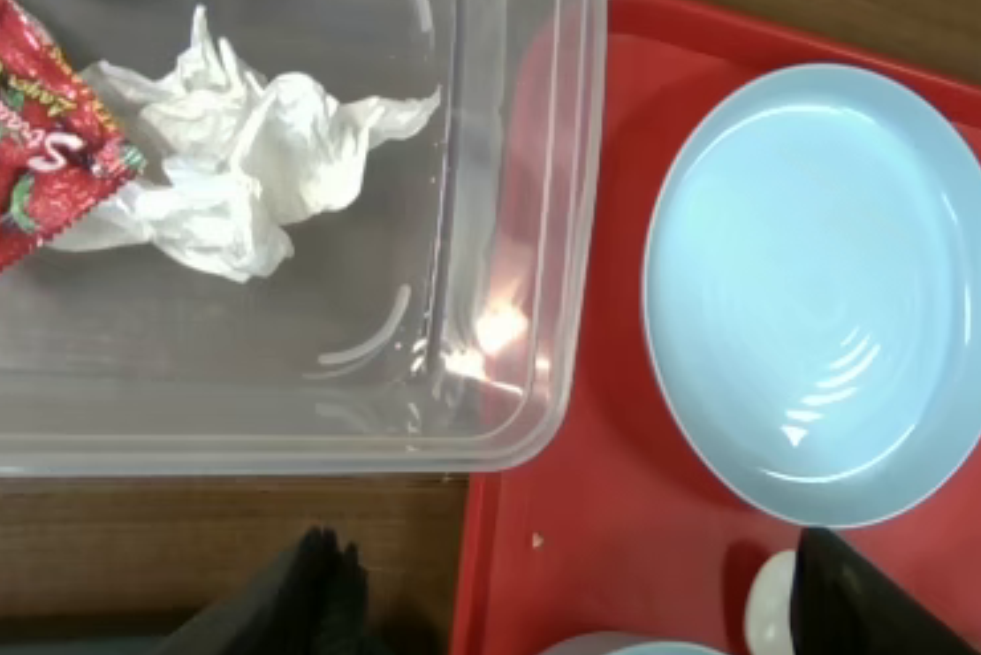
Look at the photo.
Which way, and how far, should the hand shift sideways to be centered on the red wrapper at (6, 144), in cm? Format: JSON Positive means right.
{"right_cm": -15.1}
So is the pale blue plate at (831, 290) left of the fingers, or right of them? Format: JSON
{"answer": "right"}
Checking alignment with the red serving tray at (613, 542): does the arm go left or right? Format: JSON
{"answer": "right"}
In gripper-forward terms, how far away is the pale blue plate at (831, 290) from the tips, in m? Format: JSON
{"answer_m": 0.250}
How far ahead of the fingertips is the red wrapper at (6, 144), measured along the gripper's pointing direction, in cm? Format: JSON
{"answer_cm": 14.7}
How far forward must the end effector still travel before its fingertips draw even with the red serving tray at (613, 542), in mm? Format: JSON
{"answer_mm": 171}
